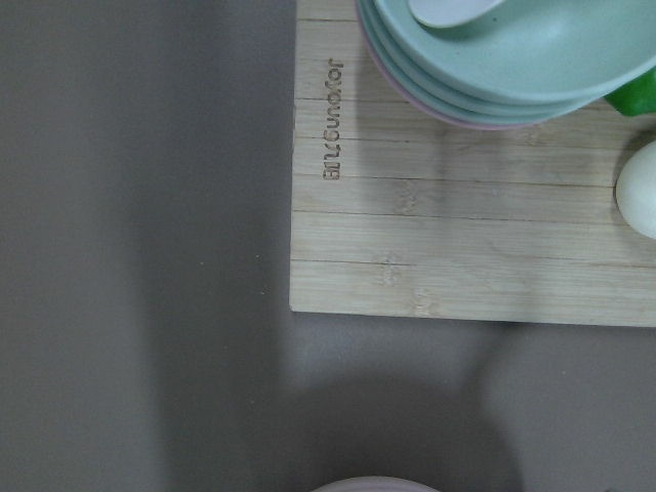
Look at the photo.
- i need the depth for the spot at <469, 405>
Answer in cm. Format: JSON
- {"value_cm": 32.0}
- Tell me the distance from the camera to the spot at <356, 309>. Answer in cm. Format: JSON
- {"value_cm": 29.9}
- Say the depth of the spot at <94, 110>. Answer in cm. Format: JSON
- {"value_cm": 30.4}
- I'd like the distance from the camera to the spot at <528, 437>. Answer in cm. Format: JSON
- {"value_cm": 32.2}
